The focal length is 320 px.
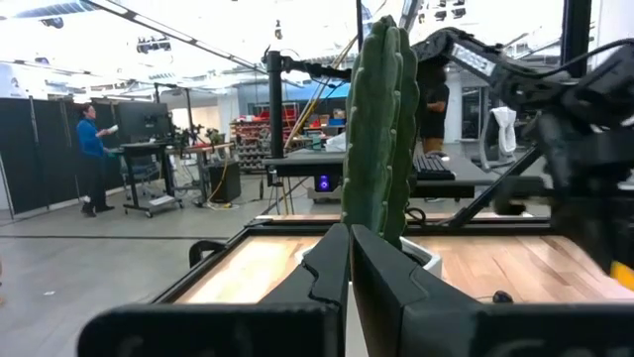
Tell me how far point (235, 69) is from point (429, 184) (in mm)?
4911

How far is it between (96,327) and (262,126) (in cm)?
527.8

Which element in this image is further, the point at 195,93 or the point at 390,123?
the point at 195,93

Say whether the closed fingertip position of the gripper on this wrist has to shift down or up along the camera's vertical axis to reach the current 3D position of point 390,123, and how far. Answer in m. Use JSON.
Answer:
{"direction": "up", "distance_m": 0.069}

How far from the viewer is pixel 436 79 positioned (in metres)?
0.63

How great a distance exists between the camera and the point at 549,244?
702 millimetres

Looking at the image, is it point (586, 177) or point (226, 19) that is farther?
point (226, 19)

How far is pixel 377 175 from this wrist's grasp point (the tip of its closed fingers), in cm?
18.8

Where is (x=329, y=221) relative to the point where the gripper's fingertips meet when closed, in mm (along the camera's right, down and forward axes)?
(17, 94, 803)

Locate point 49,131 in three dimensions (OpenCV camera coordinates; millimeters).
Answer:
(-3892, -721, 4553)

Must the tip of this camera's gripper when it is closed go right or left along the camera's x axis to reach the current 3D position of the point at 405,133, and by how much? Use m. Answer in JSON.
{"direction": "right", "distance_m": 0.070}

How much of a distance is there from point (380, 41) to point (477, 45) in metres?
0.31

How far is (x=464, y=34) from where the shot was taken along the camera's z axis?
514 millimetres

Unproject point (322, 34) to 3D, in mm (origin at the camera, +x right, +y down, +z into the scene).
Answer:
(38, -2255, 4893)

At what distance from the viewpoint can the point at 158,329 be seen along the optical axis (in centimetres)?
3.5

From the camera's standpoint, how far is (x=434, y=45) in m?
0.57

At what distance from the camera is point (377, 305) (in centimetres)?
7.2

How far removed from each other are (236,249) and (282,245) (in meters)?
0.11

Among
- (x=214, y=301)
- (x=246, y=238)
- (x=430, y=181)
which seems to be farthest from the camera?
(x=430, y=181)

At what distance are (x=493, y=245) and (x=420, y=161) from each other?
737mm

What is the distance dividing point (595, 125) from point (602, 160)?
2.13 inches

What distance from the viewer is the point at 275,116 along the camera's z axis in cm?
120.3

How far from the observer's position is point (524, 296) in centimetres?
51.5

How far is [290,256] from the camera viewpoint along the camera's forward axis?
28.70 inches

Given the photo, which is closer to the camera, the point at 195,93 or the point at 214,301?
the point at 214,301

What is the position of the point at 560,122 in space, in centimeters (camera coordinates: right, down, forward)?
(28.8, -7.1, 38.0)

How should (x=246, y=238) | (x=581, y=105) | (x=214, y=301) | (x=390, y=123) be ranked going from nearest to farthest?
(x=390, y=123), (x=581, y=105), (x=214, y=301), (x=246, y=238)
